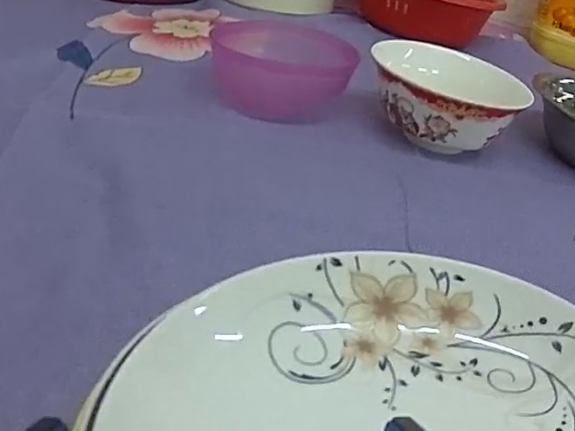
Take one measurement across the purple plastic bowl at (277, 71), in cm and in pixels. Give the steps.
Physical span ≈ 8.7 cm
Edge pixels: (213, 65), (351, 76)
Apparent span = √((351 - 213)² + (76 - 65)²) = 138 px
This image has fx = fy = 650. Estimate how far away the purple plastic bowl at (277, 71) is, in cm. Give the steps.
Distance from the camera = focal length · physical span / apparent span = 650 · 8.7 / 138 = 41.0 cm
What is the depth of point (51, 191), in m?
0.305
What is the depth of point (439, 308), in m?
0.225
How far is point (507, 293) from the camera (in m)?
0.218
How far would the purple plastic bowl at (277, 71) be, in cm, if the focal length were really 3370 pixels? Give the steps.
Distance from the camera = focal length · physical span / apparent span = 3370 · 8.7 / 138 = 212.5 cm
